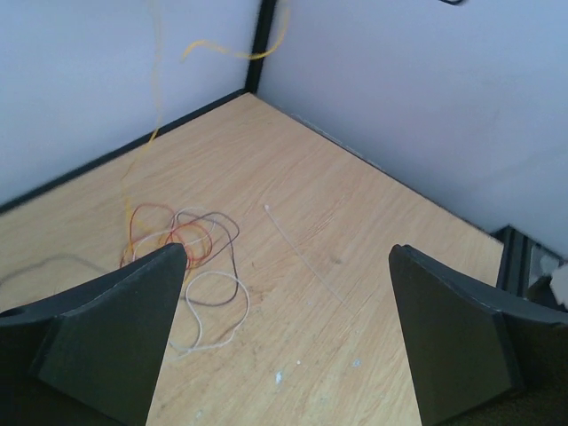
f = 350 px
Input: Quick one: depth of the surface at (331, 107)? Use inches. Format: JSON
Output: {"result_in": 34.4}
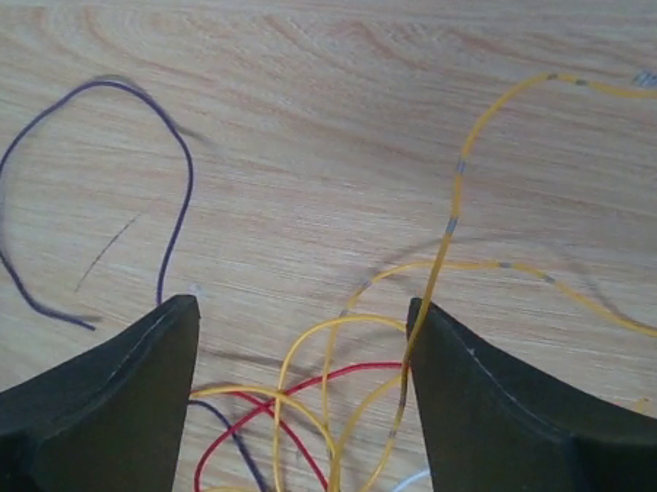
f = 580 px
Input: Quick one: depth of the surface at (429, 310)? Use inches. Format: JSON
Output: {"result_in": 5.2}
